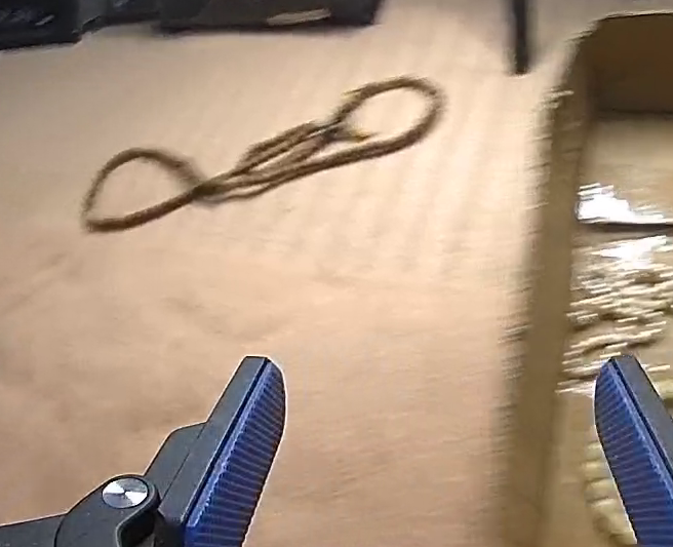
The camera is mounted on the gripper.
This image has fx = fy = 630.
Please report the distance between the lens and the point at (x=483, y=43). [centimetres] Digits only. 38.9
Which of the point at (x=387, y=417) and the point at (x=374, y=116) is at the greater distance from the camera? point at (x=374, y=116)
Give me the range from the camera to the point at (x=487, y=464). [centimetres] Digits only. 23.7
Range to the point at (x=422, y=330)? [centimetres] Digits only. 28.1
The point at (x=303, y=378) is how far from the camera? [centimetres] Digits only. 28.8
Say the depth of the point at (x=283, y=141). [centimetres] Digits only. 37.7
